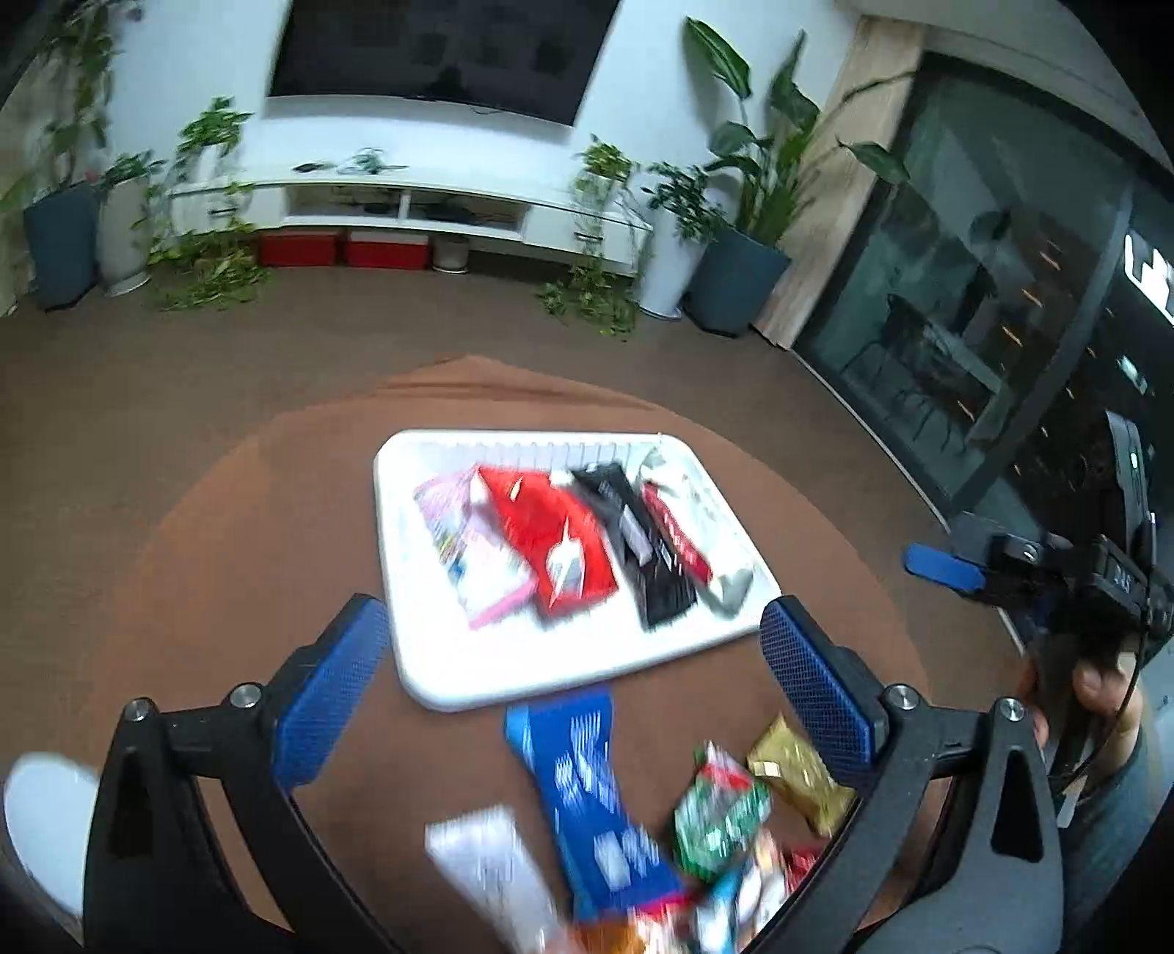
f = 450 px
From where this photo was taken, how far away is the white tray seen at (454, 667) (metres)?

0.252 metres.

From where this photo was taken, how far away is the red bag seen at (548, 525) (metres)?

0.304 metres.

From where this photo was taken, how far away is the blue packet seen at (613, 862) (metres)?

0.179 metres.

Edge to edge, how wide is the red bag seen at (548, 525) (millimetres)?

60 millimetres.

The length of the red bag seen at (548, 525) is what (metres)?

0.105 metres.

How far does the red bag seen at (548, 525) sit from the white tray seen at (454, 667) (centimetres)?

11.3 centimetres.

